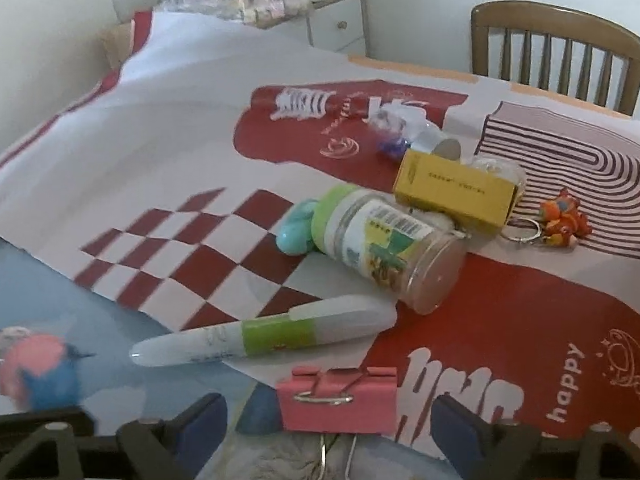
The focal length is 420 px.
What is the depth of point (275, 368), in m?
0.212
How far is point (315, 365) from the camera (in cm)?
20.9
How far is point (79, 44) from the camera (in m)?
0.645
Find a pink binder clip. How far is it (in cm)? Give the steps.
Pixel: (335, 400)
Edges: (278, 399), (396, 400)
Span in the image = √((396 - 278)² + (400 - 399)²) = 118 px
Actual span ≈ 5.0 cm
Distance = focal length × actual span / span in the image = 420 × 5.0 / 118 = 17.8 cm
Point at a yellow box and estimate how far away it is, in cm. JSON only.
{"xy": [474, 197], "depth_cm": 23.5}
